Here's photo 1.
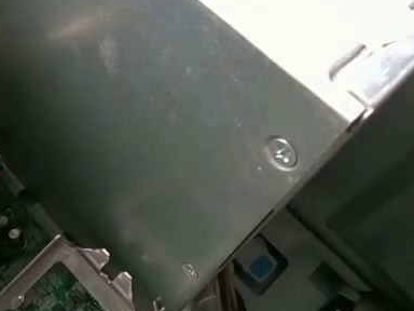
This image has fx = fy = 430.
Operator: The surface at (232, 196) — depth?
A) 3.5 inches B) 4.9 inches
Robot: A)
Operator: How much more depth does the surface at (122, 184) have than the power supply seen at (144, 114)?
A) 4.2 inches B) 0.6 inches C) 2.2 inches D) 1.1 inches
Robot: D)
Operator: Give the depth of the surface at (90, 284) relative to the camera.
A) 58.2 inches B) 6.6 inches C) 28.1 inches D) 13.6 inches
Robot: B)
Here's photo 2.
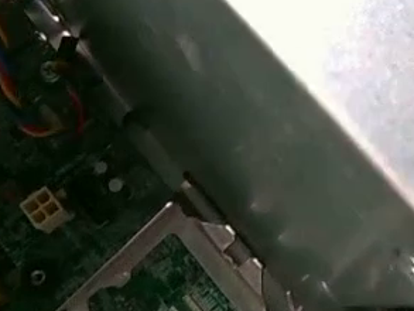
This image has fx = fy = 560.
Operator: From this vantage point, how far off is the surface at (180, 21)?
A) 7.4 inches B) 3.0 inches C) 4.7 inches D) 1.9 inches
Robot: B)
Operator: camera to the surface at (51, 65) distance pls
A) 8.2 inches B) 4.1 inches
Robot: A)
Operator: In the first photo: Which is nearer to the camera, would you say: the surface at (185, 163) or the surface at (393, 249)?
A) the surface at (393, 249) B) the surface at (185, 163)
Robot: B)
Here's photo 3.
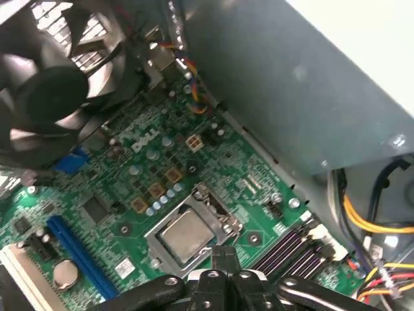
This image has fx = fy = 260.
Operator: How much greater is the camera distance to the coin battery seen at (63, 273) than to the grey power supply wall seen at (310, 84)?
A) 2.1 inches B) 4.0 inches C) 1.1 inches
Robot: B)
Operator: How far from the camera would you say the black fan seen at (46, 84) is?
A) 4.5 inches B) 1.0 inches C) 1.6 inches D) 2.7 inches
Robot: A)
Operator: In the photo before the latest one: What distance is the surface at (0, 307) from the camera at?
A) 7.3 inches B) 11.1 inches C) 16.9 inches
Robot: A)
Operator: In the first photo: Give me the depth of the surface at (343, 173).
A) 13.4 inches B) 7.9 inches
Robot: B)
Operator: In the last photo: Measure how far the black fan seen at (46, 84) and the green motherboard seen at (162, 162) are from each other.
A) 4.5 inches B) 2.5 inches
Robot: A)
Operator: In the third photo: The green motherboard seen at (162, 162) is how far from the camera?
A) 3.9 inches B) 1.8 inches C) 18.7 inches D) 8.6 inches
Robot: D)
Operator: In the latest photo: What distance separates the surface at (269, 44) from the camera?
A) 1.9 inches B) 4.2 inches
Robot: B)
